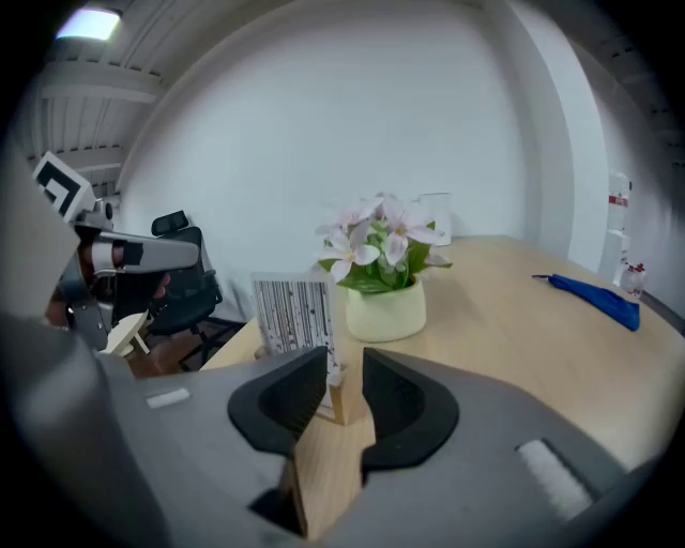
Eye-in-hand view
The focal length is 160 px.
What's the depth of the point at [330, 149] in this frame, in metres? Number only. 0.725
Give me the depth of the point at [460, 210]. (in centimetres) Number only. 71.3
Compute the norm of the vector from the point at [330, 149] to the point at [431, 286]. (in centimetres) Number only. 81.2
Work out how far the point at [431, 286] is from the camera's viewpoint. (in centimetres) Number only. 34.6
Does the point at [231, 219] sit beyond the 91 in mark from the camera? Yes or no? No
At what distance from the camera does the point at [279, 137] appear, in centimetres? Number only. 73.4
